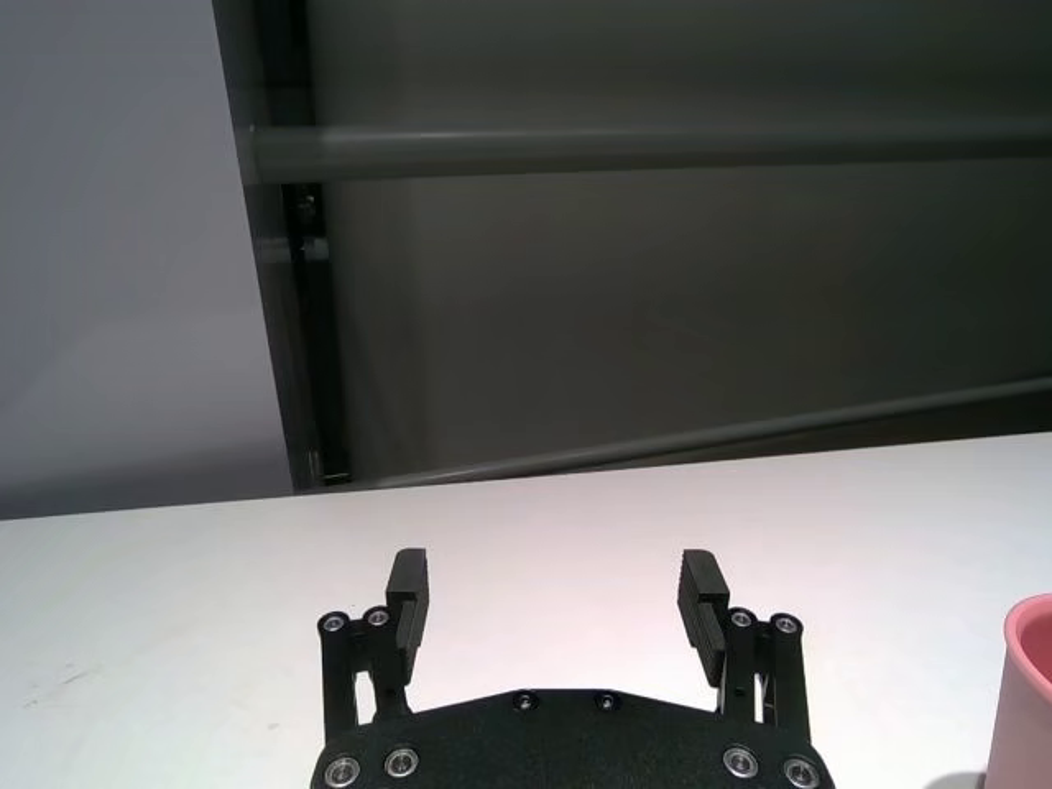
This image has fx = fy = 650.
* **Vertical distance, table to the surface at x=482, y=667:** 0 centimeters.
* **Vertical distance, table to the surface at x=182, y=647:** 0 centimeters.
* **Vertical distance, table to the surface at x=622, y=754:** 13 centimeters.
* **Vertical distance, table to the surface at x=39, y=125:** 24 centimeters.
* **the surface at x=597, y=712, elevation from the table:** 13 centimeters.
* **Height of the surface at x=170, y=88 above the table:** 26 centimeters.
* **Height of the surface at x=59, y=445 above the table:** 3 centimeters.
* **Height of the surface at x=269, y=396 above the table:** 5 centimeters.
